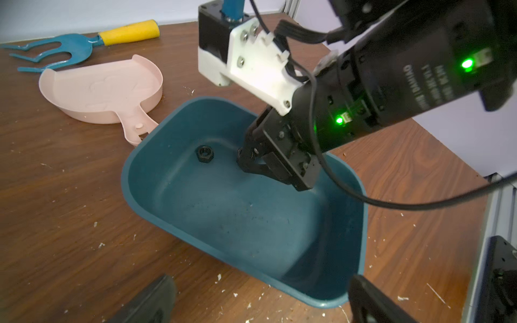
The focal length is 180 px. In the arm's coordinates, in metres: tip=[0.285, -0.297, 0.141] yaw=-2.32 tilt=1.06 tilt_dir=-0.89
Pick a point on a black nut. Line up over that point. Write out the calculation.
Black nut: pixel (205, 153)
Spot straight below the gripper: (232, 291)
Gap right in the picture ≈ -0.052 m
Gap up in the picture ≈ 0.158 m
Picture right, in the arm's axes = (cos(yaw), sin(yaw)) = (cos(-2.32), sin(-2.32)) = (-0.681, -0.732)
Picture up, in the arm's axes = (-sin(yaw), cos(yaw)) = (0.732, -0.681)
Move = gap right · picture right + gap up · picture up = -0.052 · (-0.681, -0.732) + 0.158 · (0.732, -0.681) = (0.151, -0.070) m
New position = tip + move = (0.285, -0.297) + (0.151, -0.070) = (0.436, -0.367) m
Length of the move = √(0.151² + (-0.070)²) = 0.166 m
Already lined up (within 0.02 m)? 0.166 ≥ 0.02, so no
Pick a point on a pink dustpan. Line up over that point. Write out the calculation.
Pink dustpan: pixel (112, 92)
Spot straight below the gripper: (232, 291)
Gap right in the picture ≈ -0.203 m
Gap up in the picture ≈ 0.243 m
Picture right, in the arm's axes = (cos(yaw), sin(yaw)) = (cos(-2.32), sin(-2.32)) = (-0.681, -0.732)
Picture up, in the arm's axes = (-sin(yaw), cos(yaw)) = (0.732, -0.681)
Move = gap right · picture right + gap up · picture up = -0.203 · (-0.681, -0.732) + 0.243 · (0.732, -0.681) = (0.316, -0.017) m
New position = tip + move = (0.285, -0.297) + (0.316, -0.017) = (0.601, -0.314) m
Length of the move = √(0.316² + (-0.017)²) = 0.316 m
Already lined up (within 0.02 m)? 0.316 ≥ 0.02, so no
